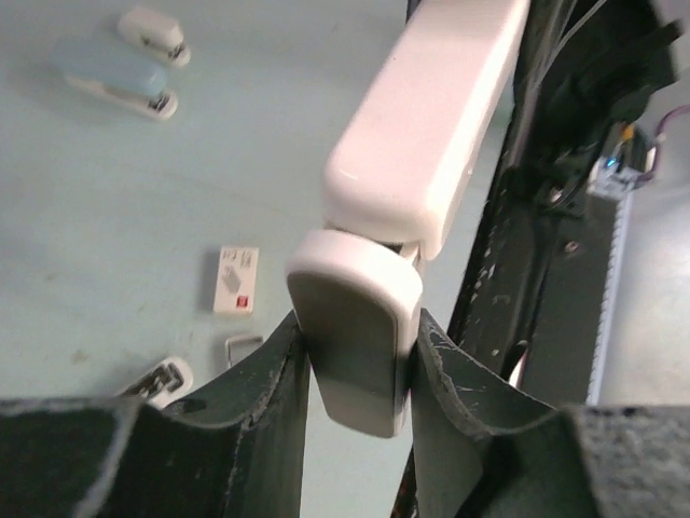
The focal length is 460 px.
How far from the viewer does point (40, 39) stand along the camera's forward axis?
1.495 ft

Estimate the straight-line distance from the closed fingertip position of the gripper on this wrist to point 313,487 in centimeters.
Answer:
25.5

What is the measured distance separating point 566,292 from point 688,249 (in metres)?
0.15

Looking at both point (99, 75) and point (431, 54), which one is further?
point (99, 75)

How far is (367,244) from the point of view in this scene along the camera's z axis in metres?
0.09

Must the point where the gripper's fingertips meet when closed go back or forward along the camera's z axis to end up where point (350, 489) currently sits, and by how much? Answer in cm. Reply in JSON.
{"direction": "forward", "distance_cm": 20.2}

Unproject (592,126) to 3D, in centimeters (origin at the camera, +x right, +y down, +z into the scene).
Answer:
(22.6, -12.1, 40.9)

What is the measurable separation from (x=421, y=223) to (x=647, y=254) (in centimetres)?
45.1

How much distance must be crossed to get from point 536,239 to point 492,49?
360 mm

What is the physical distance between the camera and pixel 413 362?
11.9 cm

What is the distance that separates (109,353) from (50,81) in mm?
265

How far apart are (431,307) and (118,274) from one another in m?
0.26

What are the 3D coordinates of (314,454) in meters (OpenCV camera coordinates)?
(-0.023, 0.151, 0.357)

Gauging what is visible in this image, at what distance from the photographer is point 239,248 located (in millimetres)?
387

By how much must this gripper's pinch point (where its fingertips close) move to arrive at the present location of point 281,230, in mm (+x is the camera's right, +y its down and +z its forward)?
(-61, -43, 264)

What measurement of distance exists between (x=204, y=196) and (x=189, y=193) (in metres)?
0.01

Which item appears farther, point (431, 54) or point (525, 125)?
point (525, 125)

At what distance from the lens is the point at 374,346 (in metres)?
0.11

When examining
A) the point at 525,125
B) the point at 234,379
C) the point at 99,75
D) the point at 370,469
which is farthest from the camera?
the point at 525,125

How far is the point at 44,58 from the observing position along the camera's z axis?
1.473ft

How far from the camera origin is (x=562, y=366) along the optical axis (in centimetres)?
39.0

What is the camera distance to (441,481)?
3.33 inches

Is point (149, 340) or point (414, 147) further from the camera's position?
point (149, 340)

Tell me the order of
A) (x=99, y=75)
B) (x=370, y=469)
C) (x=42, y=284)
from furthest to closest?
(x=99, y=75) > (x=42, y=284) > (x=370, y=469)

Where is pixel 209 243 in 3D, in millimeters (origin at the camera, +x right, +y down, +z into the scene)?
(-116, -13, 404)

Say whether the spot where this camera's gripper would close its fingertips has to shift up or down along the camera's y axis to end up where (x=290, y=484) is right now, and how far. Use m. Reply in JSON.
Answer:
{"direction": "down", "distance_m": 0.029}

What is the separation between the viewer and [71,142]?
16.67 inches
